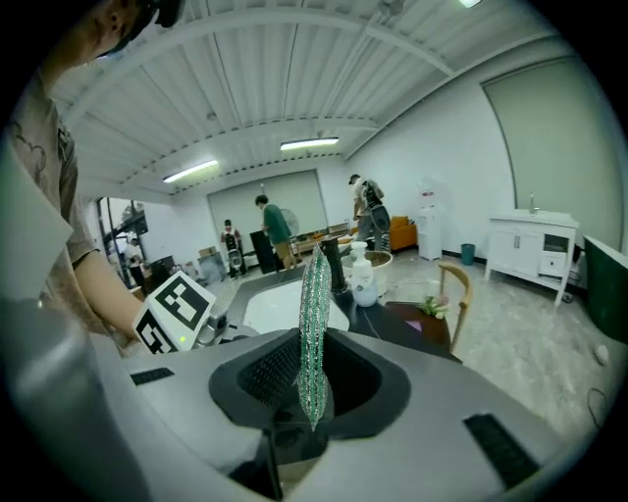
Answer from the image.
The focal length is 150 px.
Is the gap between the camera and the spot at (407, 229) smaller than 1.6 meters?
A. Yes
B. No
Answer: B
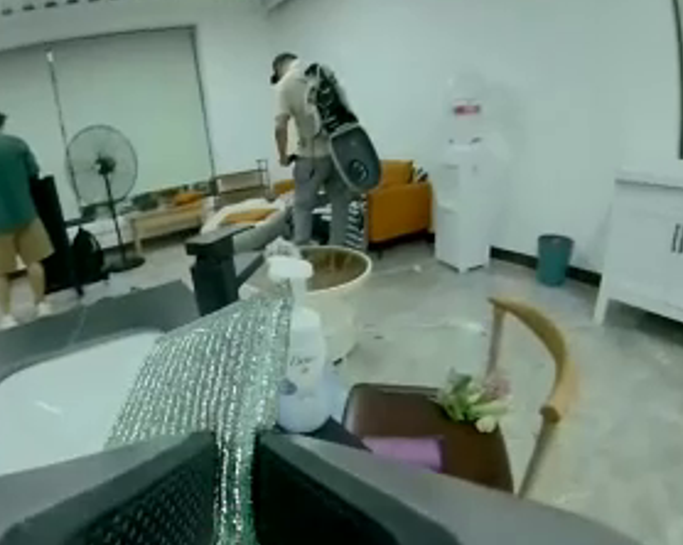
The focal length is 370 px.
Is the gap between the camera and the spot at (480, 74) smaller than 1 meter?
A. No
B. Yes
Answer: A
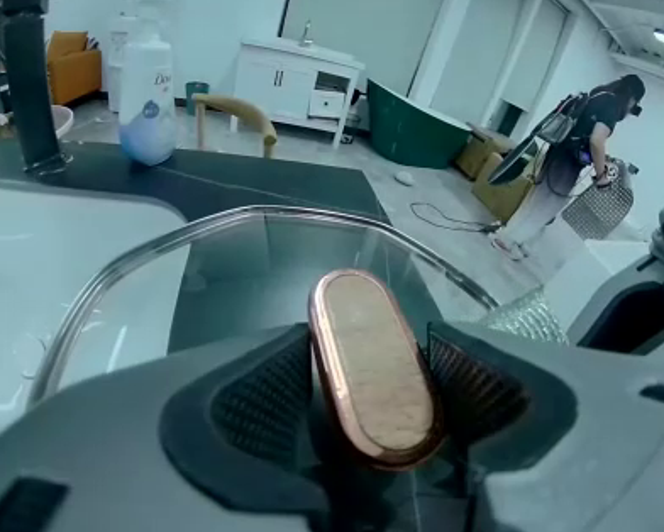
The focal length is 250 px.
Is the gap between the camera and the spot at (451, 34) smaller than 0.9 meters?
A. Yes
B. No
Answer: B
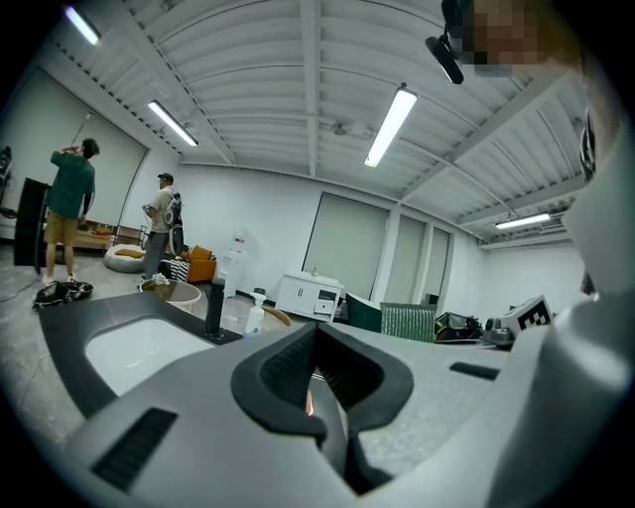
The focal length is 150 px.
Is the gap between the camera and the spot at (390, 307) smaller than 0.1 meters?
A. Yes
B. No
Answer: B
